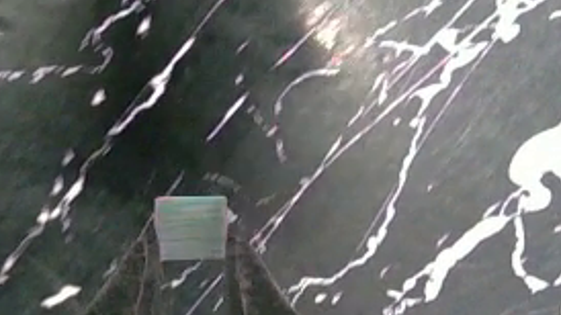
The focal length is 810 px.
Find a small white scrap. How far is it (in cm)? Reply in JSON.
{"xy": [189, 223], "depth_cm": 15.8}
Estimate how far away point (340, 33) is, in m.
0.14
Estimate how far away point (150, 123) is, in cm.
15.4
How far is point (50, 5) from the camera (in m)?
0.14
